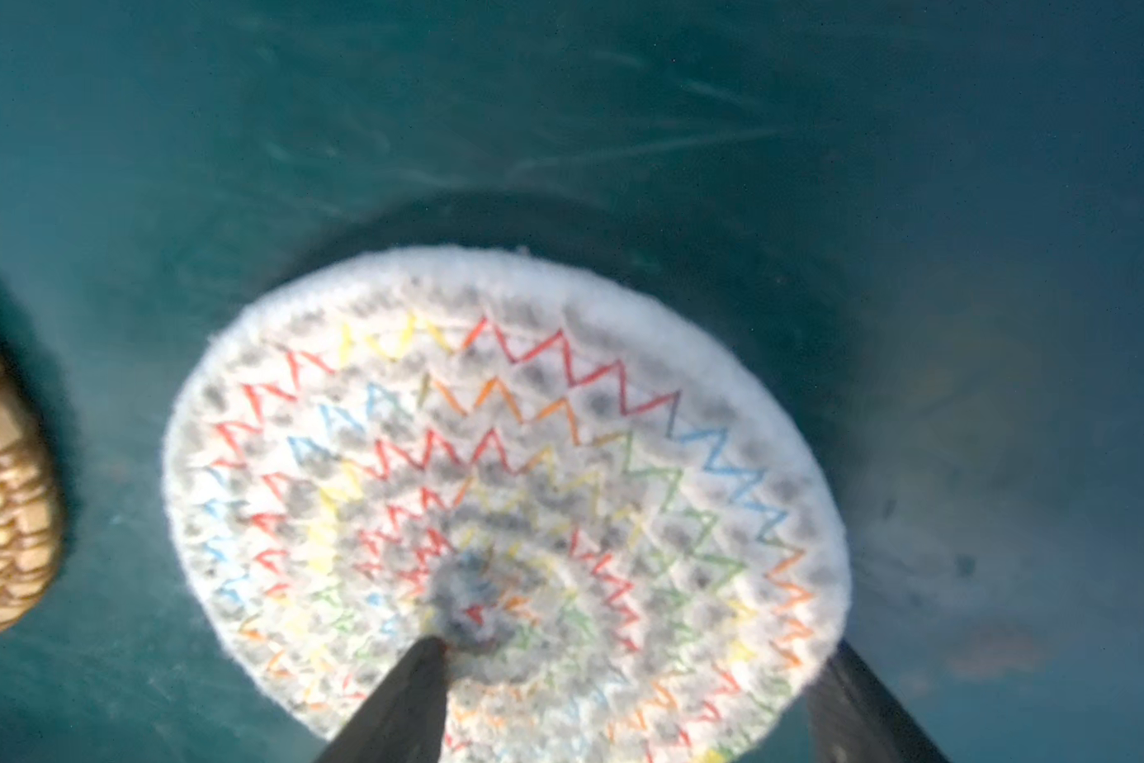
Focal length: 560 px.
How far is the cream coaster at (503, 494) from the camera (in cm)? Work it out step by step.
Physical size ≈ 9.9 cm
Edges: (188, 379), (820, 672)
Apparent size = sqrt((820 - 188)^2 + (672 - 379)^2) = 697 px
Distance from the camera = focal length * physical size / apparent size = 560 * 9.9 / 697 = 8.0 cm
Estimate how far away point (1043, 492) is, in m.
0.08
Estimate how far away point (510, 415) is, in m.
0.07
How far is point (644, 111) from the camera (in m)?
0.06
